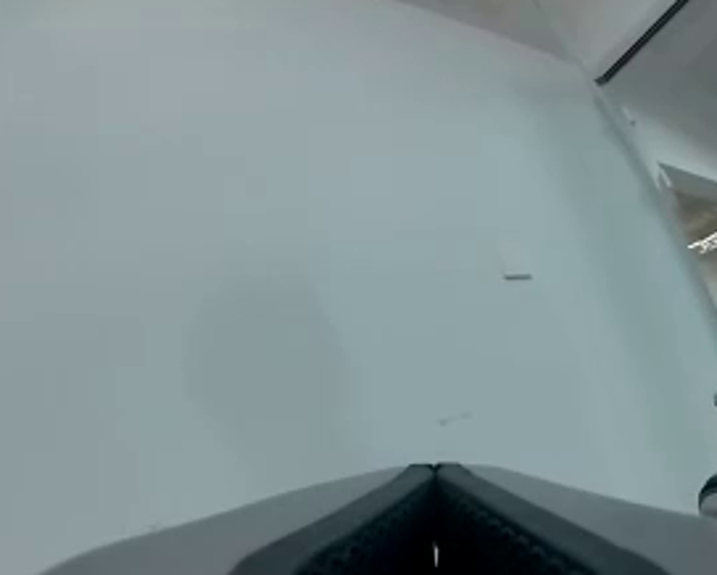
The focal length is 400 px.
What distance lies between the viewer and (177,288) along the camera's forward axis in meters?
0.643

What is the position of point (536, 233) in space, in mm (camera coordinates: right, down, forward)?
(463, -143, 966)

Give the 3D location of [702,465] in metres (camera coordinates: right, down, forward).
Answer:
(1.009, 0.561, 0.869)

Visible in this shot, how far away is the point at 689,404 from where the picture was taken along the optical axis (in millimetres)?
942

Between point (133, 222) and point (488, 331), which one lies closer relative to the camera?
point (133, 222)

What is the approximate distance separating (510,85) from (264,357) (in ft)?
3.866

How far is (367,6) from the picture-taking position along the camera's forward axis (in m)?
1.106

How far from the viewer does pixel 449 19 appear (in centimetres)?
124.5

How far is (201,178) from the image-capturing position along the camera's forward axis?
0.725 meters

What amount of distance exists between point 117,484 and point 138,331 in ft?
0.734

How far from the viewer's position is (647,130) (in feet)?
5.172

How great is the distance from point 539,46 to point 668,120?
3.367 ft

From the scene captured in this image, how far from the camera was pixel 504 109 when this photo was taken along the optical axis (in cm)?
113.7

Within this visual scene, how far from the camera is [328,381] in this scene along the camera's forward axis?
2.182 feet

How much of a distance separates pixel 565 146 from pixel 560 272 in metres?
0.538

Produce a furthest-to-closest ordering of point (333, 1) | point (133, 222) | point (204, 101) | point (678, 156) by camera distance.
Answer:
1. point (678, 156)
2. point (333, 1)
3. point (204, 101)
4. point (133, 222)

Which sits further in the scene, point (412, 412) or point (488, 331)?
point (488, 331)

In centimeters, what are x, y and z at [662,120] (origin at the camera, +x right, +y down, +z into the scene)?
(166.8, -95.7, 171.3)

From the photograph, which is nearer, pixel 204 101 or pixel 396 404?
pixel 396 404

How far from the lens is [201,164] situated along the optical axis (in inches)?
28.89

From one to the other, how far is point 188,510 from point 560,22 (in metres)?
2.205

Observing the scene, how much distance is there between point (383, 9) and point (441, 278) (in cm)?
93.8

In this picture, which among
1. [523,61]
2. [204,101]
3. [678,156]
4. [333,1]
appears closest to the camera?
[204,101]
